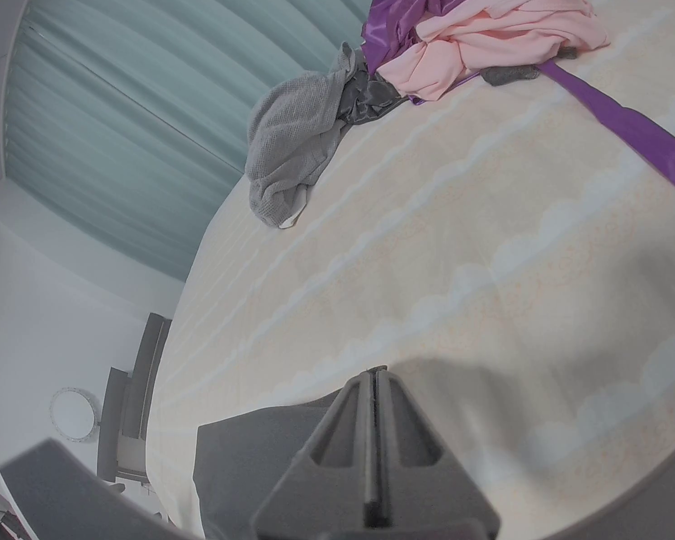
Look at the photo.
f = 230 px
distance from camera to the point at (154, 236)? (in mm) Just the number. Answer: 1857
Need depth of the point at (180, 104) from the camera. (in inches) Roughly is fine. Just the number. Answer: 43
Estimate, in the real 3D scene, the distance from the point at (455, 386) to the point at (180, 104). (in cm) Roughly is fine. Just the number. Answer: 178
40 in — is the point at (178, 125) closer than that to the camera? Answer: No.
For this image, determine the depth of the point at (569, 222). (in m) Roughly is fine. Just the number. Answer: 0.07
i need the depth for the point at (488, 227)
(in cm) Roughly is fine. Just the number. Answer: 10
